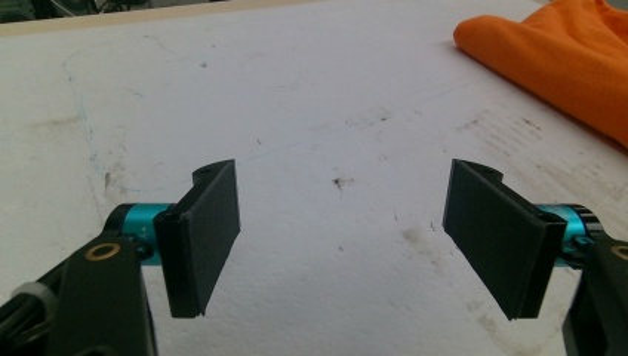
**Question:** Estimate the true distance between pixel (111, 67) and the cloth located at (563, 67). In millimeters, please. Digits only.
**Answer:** 357

